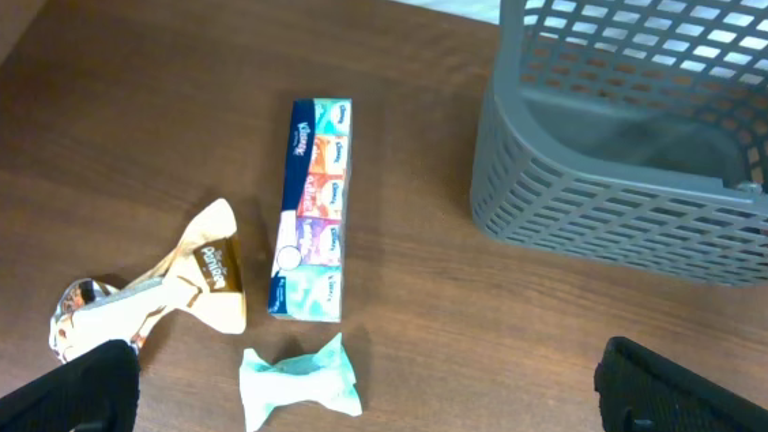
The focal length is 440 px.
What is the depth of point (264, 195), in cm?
55.7
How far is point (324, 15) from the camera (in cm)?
67.7
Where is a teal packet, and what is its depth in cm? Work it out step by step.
Pixel: (308, 378)
Opposite edges: (240, 392), (353, 374)
Apparent size = √((353 − 240)² + (392 − 374)²) = 114 px
Real size ≈ 11.4 cm
Depth = focal length × real size / apparent size = 440 × 11.4 / 114 = 44.0 cm
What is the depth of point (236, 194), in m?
0.56
